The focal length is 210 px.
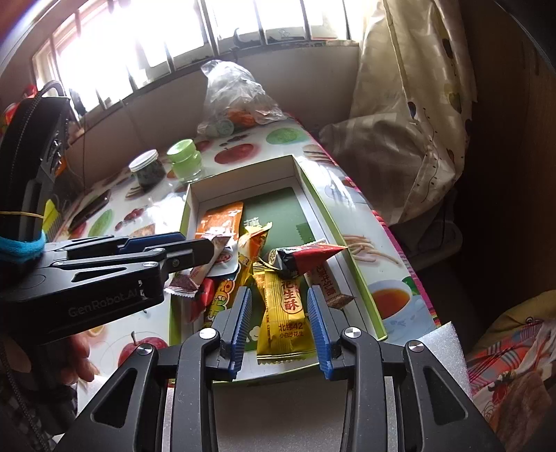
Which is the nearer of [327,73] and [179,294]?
[179,294]

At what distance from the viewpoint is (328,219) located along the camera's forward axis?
0.188 meters

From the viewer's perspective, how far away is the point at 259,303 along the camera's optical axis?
0.580ft

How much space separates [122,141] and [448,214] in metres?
1.063

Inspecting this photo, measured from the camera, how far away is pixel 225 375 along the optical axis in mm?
63

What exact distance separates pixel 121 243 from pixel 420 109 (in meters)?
0.587

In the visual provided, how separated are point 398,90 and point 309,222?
55.4cm

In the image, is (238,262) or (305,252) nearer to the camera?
(305,252)

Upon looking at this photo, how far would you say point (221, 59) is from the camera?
0.445 meters

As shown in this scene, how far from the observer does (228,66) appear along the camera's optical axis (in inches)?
13.88

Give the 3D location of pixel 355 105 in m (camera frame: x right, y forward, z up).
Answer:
(0.241, 0.539, 0.407)

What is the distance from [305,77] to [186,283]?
651 mm

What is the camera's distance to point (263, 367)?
140 millimetres

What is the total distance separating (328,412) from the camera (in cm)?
10.4

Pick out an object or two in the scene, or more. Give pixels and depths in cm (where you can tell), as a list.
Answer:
- barred window (139, 42)
- yellow peanut bar (283, 313): 12.5 cm

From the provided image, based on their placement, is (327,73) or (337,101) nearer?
(327,73)

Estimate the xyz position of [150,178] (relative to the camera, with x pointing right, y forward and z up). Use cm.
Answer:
(-26.5, 38.0, 12.1)

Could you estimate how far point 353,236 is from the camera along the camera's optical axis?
0.681ft
